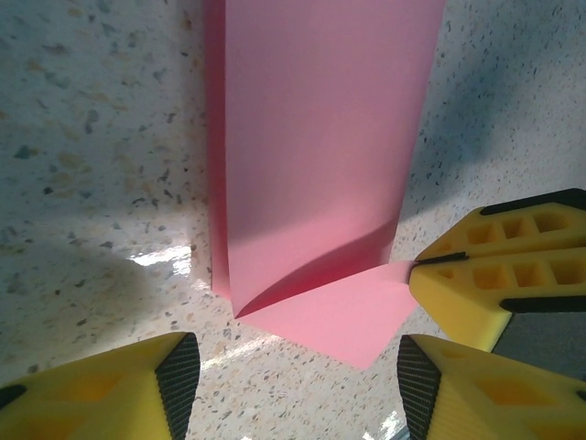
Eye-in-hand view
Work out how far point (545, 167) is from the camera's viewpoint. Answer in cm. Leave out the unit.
30.1
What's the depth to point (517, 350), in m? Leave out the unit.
0.122
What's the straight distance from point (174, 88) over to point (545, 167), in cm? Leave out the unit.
32.7
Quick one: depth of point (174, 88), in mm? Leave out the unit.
83
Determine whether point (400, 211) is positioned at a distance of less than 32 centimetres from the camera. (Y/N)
Y
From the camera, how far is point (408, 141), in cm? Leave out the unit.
15.0
